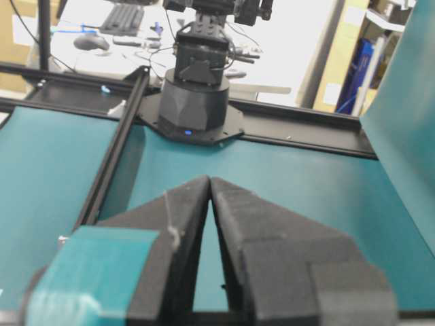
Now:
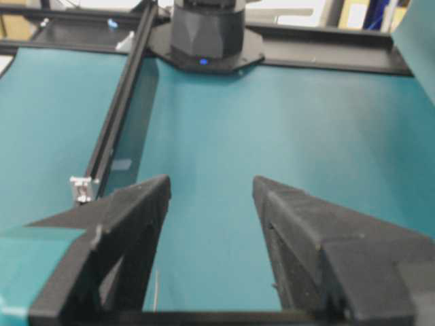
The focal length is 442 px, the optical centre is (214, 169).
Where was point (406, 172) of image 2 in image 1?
[367, 248]
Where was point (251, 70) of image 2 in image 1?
[231, 143]
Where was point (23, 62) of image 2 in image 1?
[18, 120]
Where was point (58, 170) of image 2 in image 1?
[44, 227]
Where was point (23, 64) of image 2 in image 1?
[18, 122]
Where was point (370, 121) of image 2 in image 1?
[337, 198]
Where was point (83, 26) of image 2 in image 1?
[78, 89]
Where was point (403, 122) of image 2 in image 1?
[366, 201]
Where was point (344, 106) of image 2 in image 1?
[314, 183]
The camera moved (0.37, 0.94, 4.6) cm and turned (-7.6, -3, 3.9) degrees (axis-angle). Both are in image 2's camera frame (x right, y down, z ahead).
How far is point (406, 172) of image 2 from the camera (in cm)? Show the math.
Same point in image 1: (367, 248)
Lens distortion: small
Corrected for the turn = (367, 248) rotated by (7.6, 3, -3.9) degrees = (394, 178)
Parallax in x = 394 - 406 = -12 px
Pixels from centre = 394 - 214 = 180 px
Depth = (focal length * move right - pixels from centre * move ahead) / parallax = (442 * 0.37 - 180 * 4.6) / (-12) = (163.54 - 828) / (-12) = -664.46 / (-12) = 55.4 cm
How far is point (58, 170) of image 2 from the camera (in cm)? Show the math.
Same point in image 1: (44, 227)
Lens distortion: small
Corrected for the turn = (44, 227) rotated by (7.6, 3, -3.9) degrees = (74, 178)
Parallax in x = 74 - 58 = 16 px
Pixels from centre = 74 - 214 = -140 px
Depth = (focal length * move right - pixels from centre * move ahead) / parallax = (442 * 0.37 - (-140) * 4.6) / 16 = (163.54 - (-644)) / 16 = 807.54 / 16 = 50.5 cm
